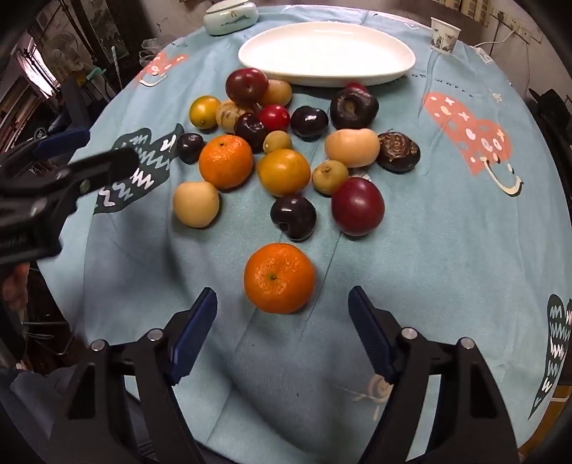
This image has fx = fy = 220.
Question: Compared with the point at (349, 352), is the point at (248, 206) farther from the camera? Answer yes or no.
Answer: yes

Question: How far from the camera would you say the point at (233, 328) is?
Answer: Looks like 142 mm.

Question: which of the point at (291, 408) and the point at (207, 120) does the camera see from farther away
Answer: Farther: the point at (207, 120)

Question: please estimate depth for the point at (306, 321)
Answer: I'd say 139 mm.

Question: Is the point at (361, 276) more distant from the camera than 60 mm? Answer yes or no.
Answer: yes

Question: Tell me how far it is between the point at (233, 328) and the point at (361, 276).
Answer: I get 97 mm.

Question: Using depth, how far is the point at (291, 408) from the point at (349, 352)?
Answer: I get 58 mm.

